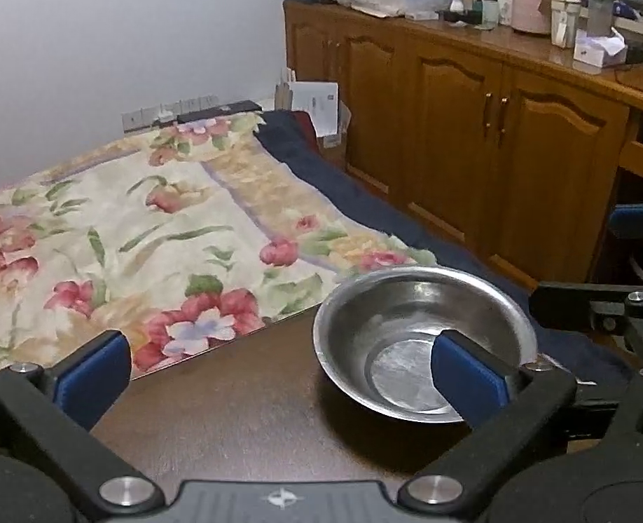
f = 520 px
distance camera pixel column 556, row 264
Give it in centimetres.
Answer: ~131.3 centimetres.
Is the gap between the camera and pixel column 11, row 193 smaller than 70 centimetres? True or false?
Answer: False.
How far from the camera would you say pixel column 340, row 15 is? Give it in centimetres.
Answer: ~173.8 centimetres.
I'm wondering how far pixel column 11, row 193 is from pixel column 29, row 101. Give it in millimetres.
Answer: ~781 millimetres.
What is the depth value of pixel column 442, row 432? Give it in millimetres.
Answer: ~288 millimetres.
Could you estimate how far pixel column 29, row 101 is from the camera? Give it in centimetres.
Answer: ~165.3 centimetres.
